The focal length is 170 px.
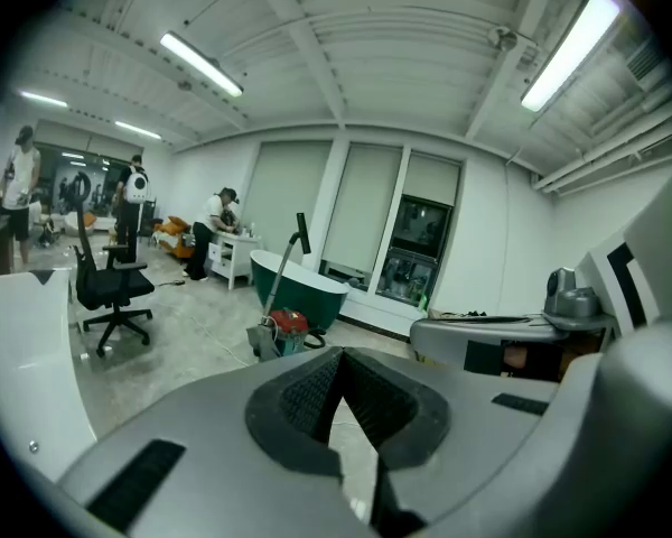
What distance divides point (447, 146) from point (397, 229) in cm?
133.8

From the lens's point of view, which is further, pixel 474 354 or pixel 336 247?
pixel 336 247

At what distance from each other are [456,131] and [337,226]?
2043 millimetres

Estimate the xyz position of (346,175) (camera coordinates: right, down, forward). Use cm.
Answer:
(15.1, -136.9, 227.3)

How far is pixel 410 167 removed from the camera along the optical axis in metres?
2.01

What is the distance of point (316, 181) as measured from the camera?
2.40 metres

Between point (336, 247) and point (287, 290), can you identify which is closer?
point (287, 290)

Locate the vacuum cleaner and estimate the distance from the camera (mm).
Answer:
(291, 323), 1120 mm

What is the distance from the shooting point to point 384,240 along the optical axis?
6.687 feet

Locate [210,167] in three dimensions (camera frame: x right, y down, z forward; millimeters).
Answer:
(-2768, -2190, 2864)

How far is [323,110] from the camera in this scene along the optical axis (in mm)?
1872

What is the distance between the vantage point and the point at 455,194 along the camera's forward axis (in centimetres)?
187.7

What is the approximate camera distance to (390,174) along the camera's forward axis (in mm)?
2083

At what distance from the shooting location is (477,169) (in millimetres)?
1572

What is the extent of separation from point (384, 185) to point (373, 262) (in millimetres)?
1084

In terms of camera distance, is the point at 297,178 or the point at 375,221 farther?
the point at 297,178

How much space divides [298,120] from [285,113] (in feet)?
1.02

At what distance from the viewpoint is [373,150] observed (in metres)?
2.12
